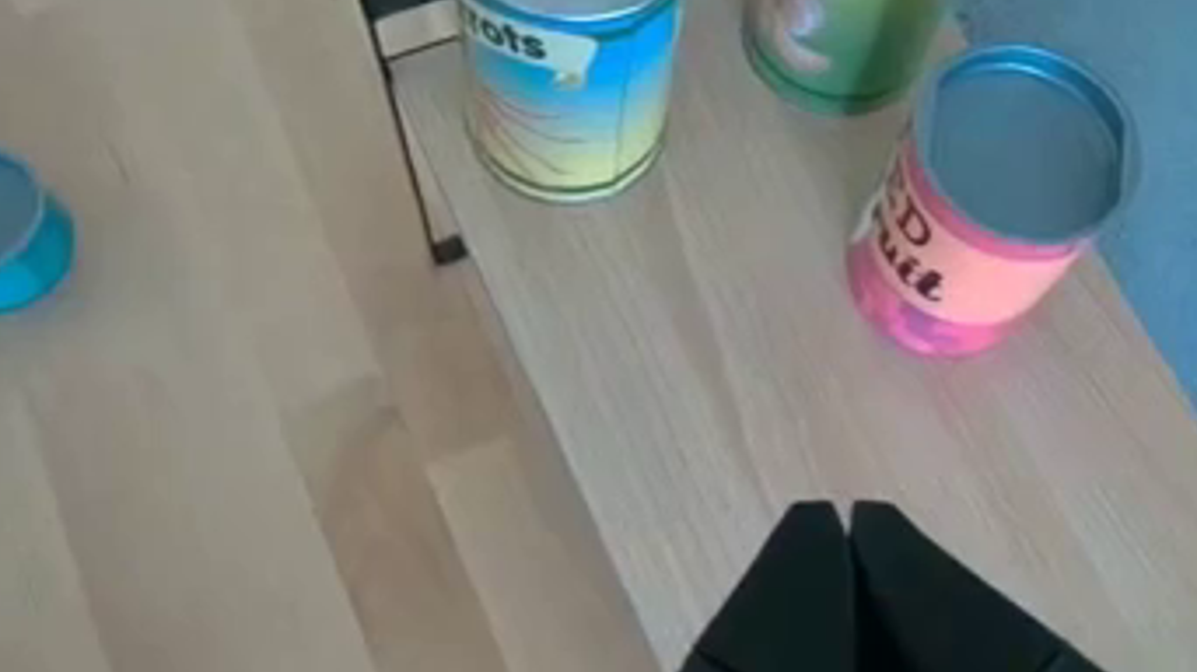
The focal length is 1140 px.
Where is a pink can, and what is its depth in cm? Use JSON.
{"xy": [995, 201], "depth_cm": 30.6}
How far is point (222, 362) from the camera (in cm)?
49.2
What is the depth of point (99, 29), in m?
0.541
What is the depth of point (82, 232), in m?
0.504
